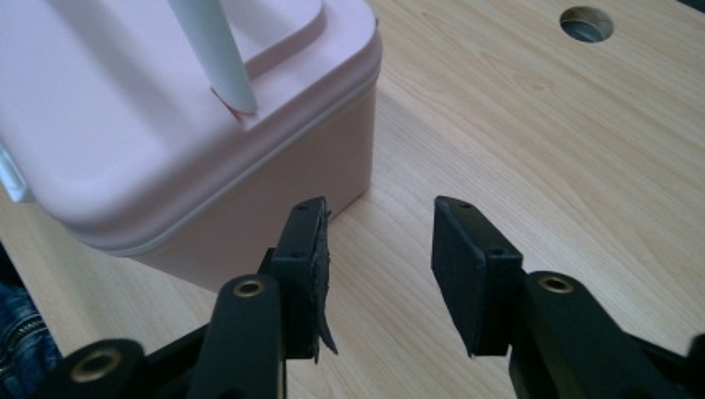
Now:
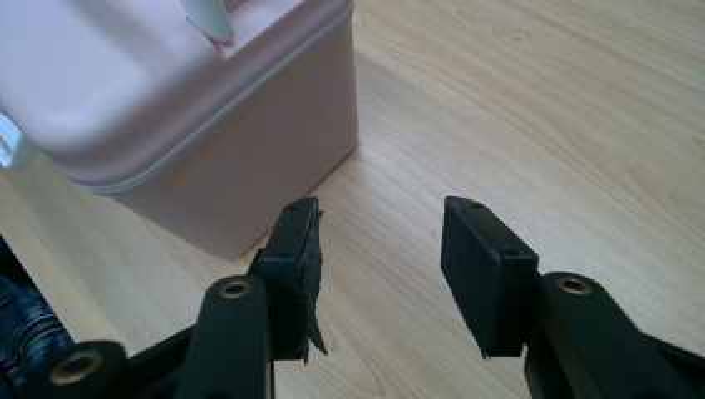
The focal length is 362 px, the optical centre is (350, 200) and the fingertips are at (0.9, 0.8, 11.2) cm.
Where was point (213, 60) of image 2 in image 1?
[234, 132]
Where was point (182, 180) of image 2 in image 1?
[197, 238]
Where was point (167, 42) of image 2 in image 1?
[188, 113]
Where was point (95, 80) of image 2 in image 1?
[114, 150]
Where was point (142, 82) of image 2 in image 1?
[161, 156]
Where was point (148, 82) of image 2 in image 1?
[167, 156]
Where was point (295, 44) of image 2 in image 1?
[317, 111]
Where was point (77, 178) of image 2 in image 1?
[95, 244]
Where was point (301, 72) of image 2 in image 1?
[321, 135]
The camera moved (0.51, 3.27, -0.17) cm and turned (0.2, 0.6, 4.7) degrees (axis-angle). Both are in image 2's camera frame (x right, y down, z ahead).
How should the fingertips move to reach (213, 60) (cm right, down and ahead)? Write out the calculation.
Same point in image 1: (234, 132)
Lens distortion: small
Corrected for the turn = (234, 132) rotated by (-0.2, -0.6, -4.7) degrees = (225, 143)
Shift in y = 143 - 60 = 83 px
Pixels from centre = 143 - 200 = -57 px
Depth = (focal length · move down - pixels from centre · move ahead) / shift = (362 · 3.27 - (-57) · (-0.17)) / 83 = (1183.74 - 9.69) / 83 = 1174.05 / 83 = 14.1 cm
Right of the camera = (x - centre x) · depth / focal length = (213 - 350) · 14.1 / 362 = -5.3 cm
Down from the camera = (y - centre y) · depth / focal length = (60 - 200) · 14.1 / 362 = -5.5 cm
Offset = (right, down, depth) - fingertips = (-5.3, -5.5, 14.1) - (0.9, 0.8, 11.2) = (-6.2, -6.3, 2.9) cm
Is that point where the fingertips would close? no
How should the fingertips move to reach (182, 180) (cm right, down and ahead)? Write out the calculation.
Same point in image 1: (197, 238)
Lens distortion: small
Corrected for the turn = (197, 238) rotated by (-0.2, -0.6, -4.7) degrees = (196, 252)
Shift in y = 252 - 180 = 72 px
Pixels from centre = 252 - 200 = 52 px
Depth = (focal length · move down - pixels from centre · move ahead) / shift = (362 · 3.27 - 52 · (-0.17)) / 72 = (1183.74 - (-8.84)) / 72 = 1192.58 / 72 = 16.6 cm
Right of the camera = (x - centre x) · depth / focal length = (182 - 350) · 16.6 / 362 = -7.7 cm
Down from the camera = (y - centre y) · depth / focal length = (180 - 200) · 16.6 / 362 = -0.9 cm
Offset = (right, down, depth) - fingertips = (-7.7, -0.9, 16.6) - (0.9, 0.8, 11.2) = (-8.6, -1.7, 5.4) cm
Is that point where the fingertips would close? no
